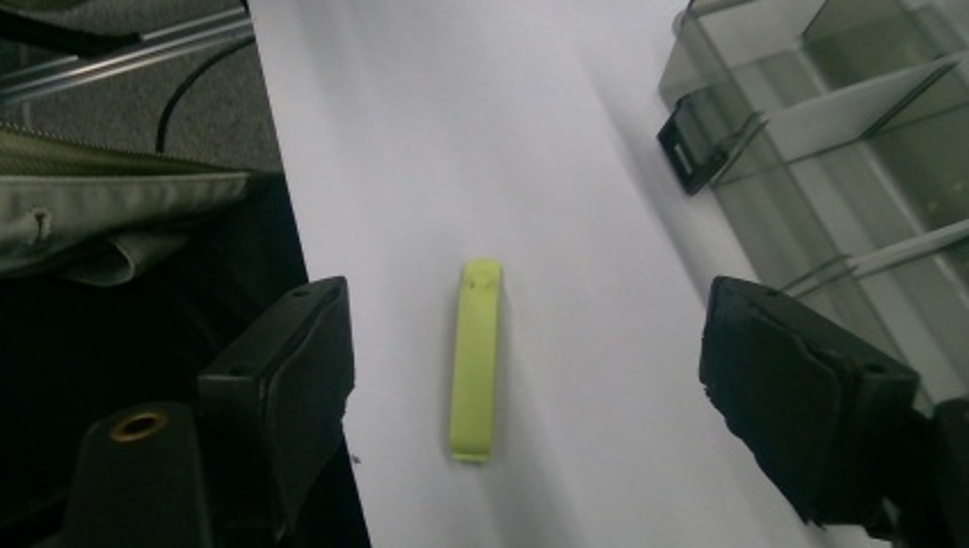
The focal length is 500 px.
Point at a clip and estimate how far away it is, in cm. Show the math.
Position in the image: (476, 357)
Opposite edges: (469, 462), (481, 259)
Size in pixels = sqrt((481 - 469)**2 + (462 - 259)**2) = 203 px
True size ~ 6.7 cm
Distance from the camera = focal length * true size / size in pixels = 500 * 6.7 / 203 = 16.5 cm
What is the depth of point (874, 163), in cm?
18.3
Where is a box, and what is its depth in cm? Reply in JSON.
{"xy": [798, 126], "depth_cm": 15.7}
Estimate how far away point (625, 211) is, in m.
0.18
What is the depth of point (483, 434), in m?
0.15
